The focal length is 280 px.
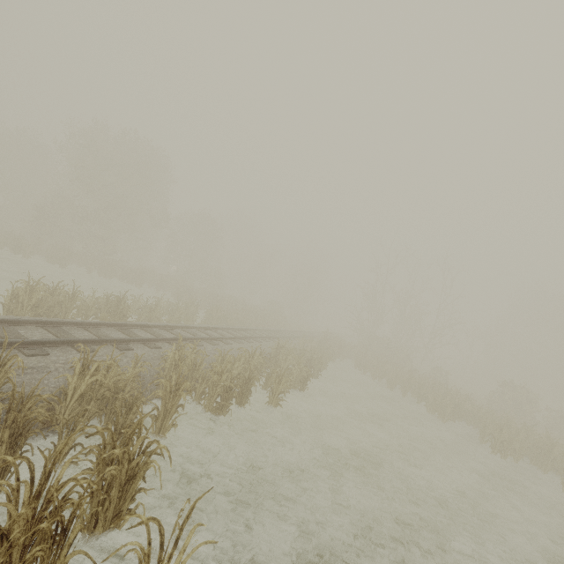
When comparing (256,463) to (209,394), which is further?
(209,394)

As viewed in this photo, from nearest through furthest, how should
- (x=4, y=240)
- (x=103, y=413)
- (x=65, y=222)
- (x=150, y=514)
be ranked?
1. (x=150, y=514)
2. (x=103, y=413)
3. (x=4, y=240)
4. (x=65, y=222)

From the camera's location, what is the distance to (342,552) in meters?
5.51

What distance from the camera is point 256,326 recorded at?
2638 cm

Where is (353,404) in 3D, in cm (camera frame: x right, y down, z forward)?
(388, 665, 1525)

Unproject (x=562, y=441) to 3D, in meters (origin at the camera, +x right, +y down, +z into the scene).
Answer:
(22.18, 12.57, 22.28)

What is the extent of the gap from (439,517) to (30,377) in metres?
10.8

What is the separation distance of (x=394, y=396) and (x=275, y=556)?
17.5 meters

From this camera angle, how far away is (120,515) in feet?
13.4

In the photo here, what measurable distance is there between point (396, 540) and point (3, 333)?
10618mm

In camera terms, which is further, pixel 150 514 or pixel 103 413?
pixel 103 413

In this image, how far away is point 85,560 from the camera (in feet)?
12.8

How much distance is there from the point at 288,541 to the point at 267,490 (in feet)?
4.20

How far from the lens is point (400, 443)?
1207cm

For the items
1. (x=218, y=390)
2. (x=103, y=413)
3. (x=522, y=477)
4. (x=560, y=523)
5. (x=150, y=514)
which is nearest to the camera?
(x=150, y=514)

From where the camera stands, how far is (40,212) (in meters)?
25.5

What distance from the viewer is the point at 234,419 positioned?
9.30 metres

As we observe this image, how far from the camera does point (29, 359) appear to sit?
644 centimetres

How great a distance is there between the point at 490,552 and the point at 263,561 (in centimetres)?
627

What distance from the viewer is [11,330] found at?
7473 millimetres

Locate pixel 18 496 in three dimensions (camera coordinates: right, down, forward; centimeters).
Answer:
(-288, 234, 307)
